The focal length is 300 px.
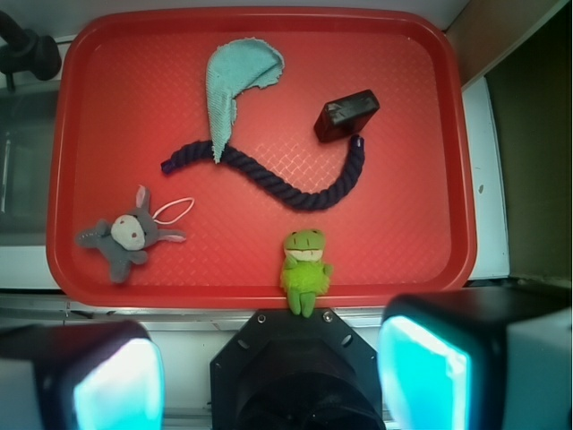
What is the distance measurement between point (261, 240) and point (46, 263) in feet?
0.731

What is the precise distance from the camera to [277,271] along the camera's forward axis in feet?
0.926

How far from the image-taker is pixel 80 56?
0.977 feet

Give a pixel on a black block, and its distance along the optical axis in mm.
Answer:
(346,115), 272 mm

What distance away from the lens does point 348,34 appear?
12.64 inches

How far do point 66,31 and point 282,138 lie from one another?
0.280 metres

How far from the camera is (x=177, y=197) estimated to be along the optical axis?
289 millimetres

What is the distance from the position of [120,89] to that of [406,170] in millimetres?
314

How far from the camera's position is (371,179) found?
1.003 ft

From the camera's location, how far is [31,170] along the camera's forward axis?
296 mm

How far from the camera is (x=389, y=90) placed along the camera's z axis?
0.317m

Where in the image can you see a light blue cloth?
(234, 84)

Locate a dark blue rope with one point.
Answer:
[286,187]

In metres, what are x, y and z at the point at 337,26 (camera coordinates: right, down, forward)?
(0.072, -0.213, 0.314)

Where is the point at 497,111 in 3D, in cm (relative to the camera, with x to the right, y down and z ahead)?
(25.9, -12.4, 31.9)

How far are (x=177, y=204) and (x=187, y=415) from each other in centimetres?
19.9

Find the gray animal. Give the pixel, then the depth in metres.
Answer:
(125, 238), 0.241 metres

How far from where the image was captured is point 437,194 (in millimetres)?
306

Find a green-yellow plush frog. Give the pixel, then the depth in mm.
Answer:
(304,268), 261 mm
